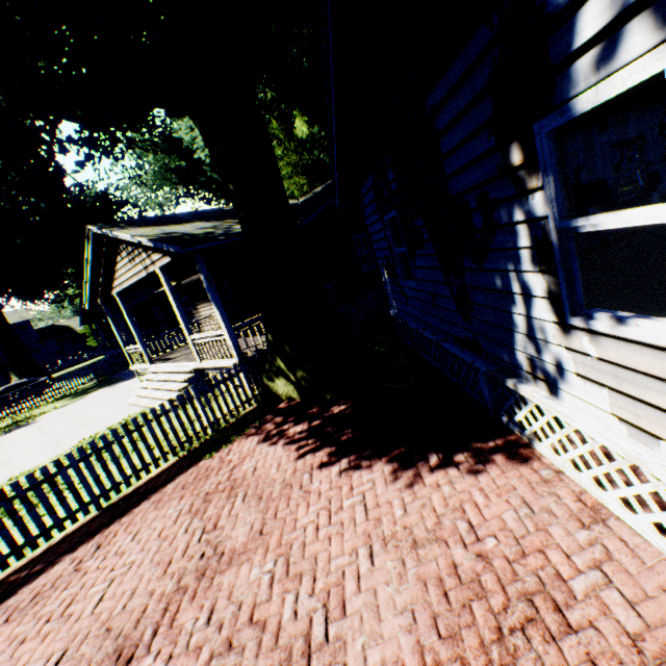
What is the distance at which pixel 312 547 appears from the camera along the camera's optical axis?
3.92 metres

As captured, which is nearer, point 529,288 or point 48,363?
point 529,288

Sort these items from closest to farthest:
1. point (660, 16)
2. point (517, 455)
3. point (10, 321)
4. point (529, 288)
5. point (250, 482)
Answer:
point (660, 16)
point (529, 288)
point (517, 455)
point (250, 482)
point (10, 321)

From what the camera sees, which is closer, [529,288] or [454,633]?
[454,633]

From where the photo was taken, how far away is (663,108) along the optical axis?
9164 millimetres

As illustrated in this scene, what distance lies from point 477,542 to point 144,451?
26.7 feet

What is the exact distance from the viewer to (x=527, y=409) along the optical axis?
4188mm

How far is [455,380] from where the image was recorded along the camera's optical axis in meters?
6.55

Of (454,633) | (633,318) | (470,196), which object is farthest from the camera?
(470,196)

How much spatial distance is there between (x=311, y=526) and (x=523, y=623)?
2.43 m

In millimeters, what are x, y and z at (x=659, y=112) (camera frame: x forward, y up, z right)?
(9180, 6067, 8993)

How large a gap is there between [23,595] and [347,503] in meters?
4.84

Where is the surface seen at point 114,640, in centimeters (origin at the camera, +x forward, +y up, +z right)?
(360, -332, -236)

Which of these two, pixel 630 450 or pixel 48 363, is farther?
pixel 48 363

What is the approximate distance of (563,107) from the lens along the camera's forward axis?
2199 millimetres

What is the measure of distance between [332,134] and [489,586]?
7.88 metres

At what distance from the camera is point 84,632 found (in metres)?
3.82

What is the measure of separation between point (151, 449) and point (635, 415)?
7813mm

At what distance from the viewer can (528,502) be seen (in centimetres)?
359

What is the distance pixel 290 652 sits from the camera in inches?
115

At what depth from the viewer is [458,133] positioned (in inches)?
138

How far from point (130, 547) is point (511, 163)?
6880mm

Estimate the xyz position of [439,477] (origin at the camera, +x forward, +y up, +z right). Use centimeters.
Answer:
(434, -188, 139)
